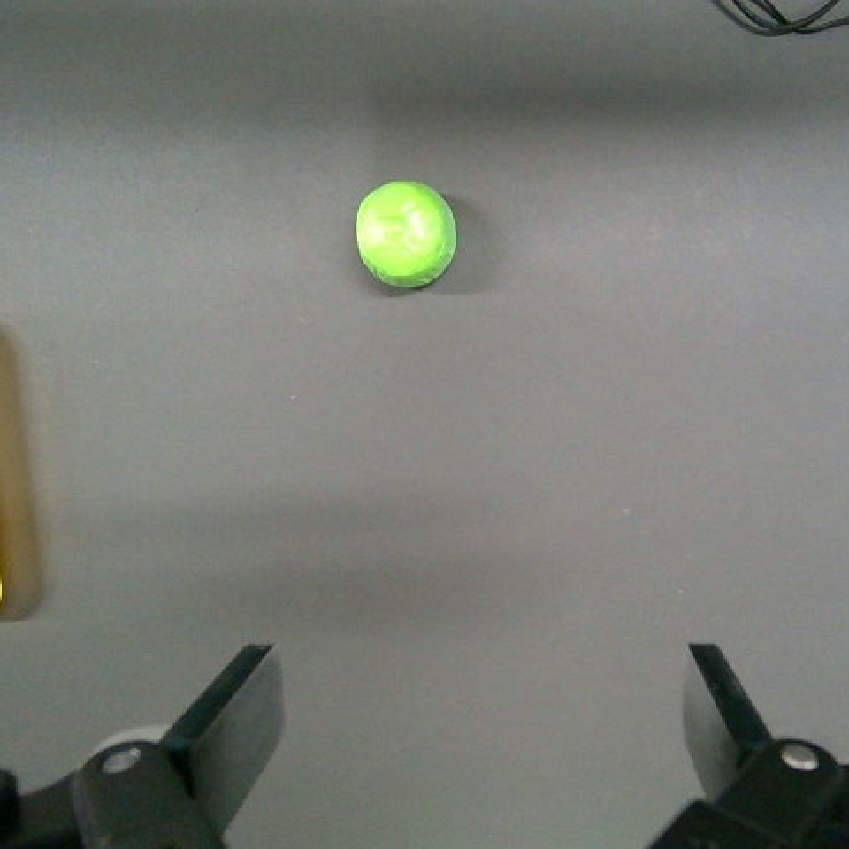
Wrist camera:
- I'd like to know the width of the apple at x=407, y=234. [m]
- 0.073 m
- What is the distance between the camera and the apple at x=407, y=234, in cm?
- 47.2 cm
